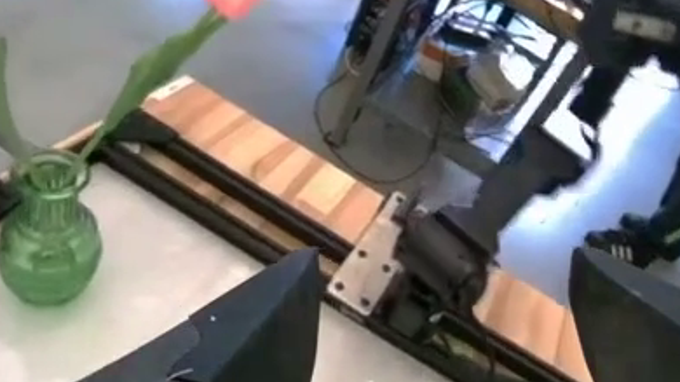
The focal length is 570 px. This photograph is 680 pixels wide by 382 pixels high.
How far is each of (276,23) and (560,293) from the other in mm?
1686

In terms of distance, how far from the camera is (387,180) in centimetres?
202.1

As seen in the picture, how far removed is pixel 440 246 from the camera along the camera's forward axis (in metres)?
0.523

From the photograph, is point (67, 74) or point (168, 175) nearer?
point (168, 175)

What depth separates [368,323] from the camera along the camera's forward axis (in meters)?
0.573

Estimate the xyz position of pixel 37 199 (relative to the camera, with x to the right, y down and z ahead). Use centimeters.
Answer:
(-21.0, 0.6, 41.5)

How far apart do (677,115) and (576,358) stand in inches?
138.84

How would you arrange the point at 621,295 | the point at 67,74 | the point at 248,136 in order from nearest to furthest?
the point at 621,295
the point at 248,136
the point at 67,74

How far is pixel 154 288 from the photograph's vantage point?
0.537m

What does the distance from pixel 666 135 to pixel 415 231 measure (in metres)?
3.327

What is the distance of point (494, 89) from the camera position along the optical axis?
1.957 m

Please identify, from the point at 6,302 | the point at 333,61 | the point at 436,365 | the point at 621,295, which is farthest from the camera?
the point at 333,61

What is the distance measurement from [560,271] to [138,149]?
1806 mm

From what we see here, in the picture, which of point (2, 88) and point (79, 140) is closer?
point (2, 88)

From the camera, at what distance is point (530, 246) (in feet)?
6.907

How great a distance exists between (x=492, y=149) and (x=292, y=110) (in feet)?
2.520

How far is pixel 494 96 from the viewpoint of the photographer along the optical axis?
193.1cm

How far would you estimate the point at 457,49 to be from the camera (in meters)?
2.157

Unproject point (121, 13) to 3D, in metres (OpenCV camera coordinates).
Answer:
(-0.844, -0.693, 2.263)

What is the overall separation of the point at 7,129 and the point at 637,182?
2901mm

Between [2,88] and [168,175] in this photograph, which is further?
[168,175]

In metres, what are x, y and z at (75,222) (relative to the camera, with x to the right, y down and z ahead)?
(-0.201, 0.024, 0.453)

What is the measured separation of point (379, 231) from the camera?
2.123 ft
